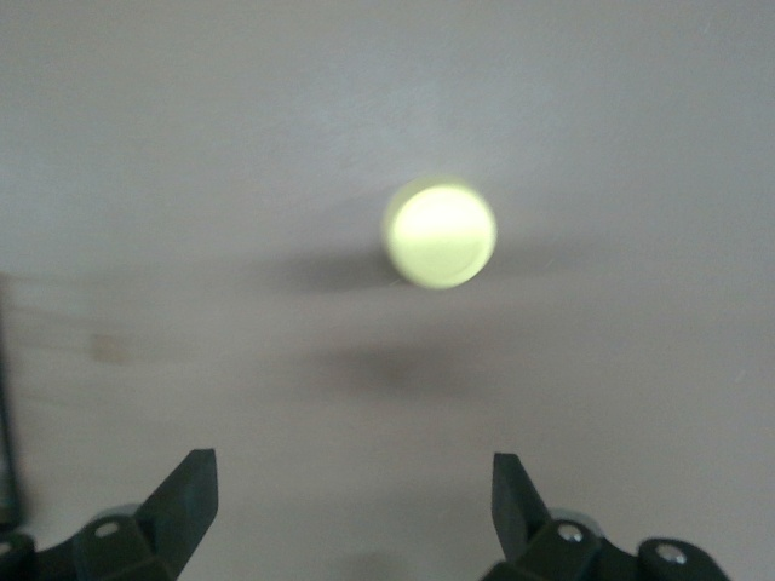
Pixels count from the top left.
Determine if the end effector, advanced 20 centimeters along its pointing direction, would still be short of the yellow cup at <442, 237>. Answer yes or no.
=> no
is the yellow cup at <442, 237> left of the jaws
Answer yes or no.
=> no
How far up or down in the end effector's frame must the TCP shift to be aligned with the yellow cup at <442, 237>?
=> 7.8 centimeters up
